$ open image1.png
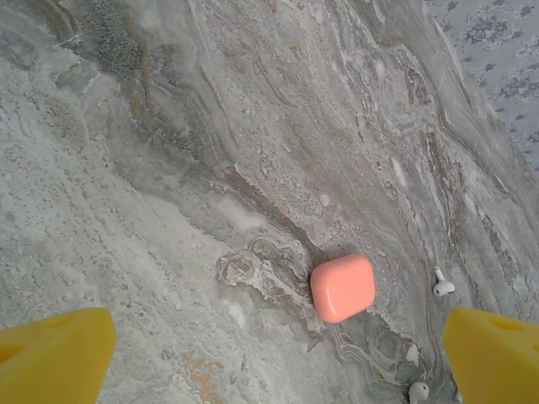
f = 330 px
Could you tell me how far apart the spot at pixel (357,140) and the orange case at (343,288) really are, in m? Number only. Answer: 0.140
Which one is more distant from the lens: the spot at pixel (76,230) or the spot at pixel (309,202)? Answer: spot at pixel (309,202)
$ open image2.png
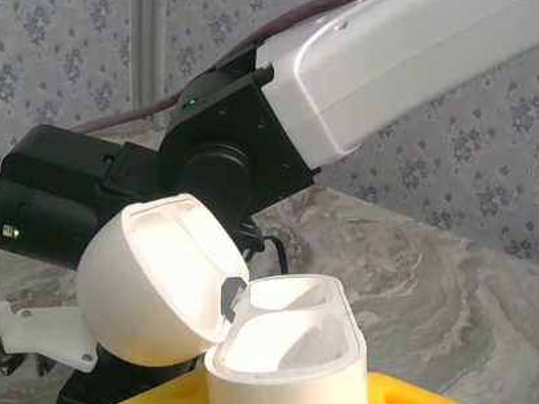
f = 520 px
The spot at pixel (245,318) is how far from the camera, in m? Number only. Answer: 0.079
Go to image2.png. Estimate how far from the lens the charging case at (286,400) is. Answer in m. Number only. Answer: 0.059
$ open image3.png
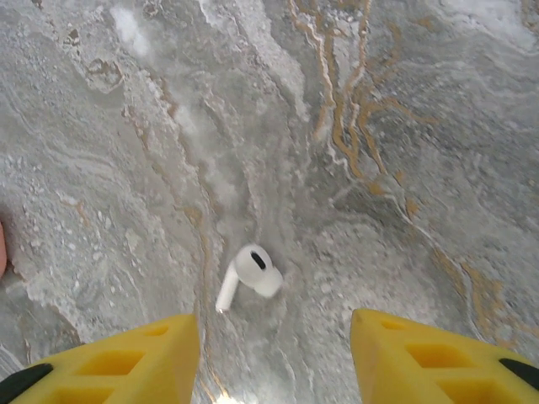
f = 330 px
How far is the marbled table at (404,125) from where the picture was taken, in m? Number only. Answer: 0.130
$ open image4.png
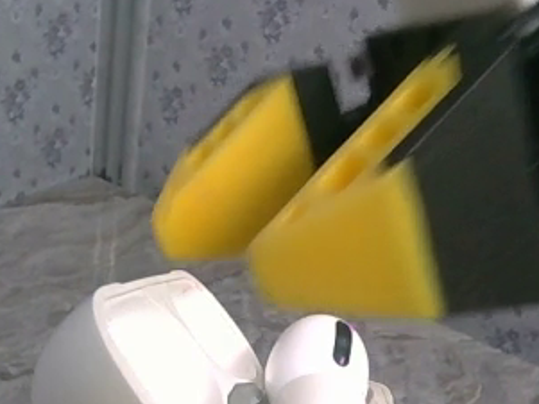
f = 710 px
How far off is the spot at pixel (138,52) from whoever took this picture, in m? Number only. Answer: 0.878
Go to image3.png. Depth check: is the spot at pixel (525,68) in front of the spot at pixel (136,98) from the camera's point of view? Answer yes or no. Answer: yes
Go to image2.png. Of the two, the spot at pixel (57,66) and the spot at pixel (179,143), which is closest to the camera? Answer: spot at pixel (179,143)
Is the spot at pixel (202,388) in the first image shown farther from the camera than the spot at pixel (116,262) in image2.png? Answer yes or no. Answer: yes
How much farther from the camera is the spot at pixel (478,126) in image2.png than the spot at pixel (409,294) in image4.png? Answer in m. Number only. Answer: 0.544
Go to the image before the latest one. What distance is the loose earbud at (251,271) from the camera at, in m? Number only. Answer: 0.130
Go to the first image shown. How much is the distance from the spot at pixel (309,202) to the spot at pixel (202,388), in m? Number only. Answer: 0.149
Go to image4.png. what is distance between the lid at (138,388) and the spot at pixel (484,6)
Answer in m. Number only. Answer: 0.160
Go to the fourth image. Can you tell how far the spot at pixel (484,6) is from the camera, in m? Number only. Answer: 0.187
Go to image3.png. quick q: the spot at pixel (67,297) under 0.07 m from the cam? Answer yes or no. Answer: no
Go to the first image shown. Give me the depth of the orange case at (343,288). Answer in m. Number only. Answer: 0.244
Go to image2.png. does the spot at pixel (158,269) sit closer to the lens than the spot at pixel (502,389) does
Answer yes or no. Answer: yes
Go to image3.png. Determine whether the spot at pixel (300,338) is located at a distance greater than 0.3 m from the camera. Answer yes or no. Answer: no
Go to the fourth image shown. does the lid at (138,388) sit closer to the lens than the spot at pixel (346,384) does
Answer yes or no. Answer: yes
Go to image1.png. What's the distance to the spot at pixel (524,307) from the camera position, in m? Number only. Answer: 0.484
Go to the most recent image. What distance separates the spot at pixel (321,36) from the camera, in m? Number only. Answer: 0.765
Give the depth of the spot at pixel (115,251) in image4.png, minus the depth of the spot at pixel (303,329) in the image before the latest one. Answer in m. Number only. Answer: 0.589
